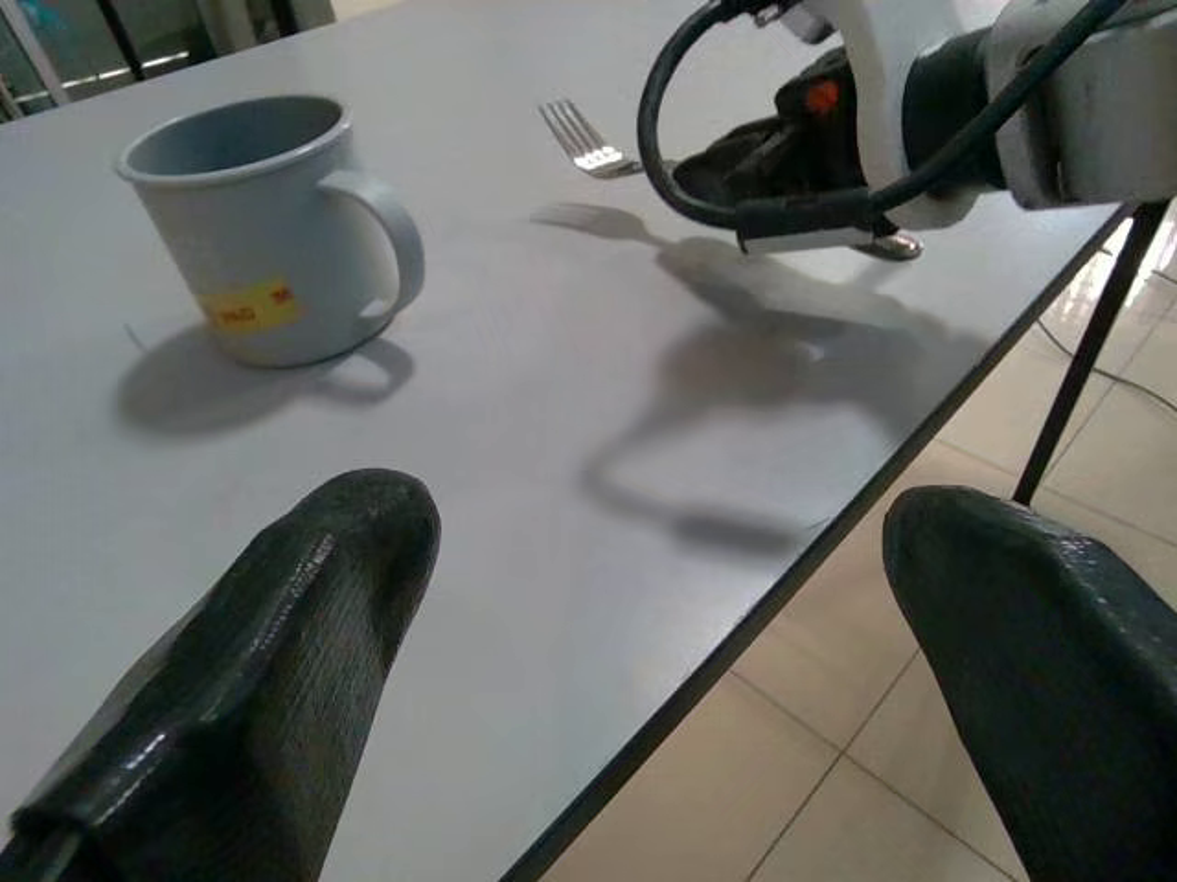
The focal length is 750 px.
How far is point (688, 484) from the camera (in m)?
0.228
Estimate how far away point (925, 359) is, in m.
0.261
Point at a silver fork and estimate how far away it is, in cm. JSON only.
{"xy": [582, 142], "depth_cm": 40.8}
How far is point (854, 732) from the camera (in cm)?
86.1
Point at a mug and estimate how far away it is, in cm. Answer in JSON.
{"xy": [251, 188], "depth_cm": 23.1}
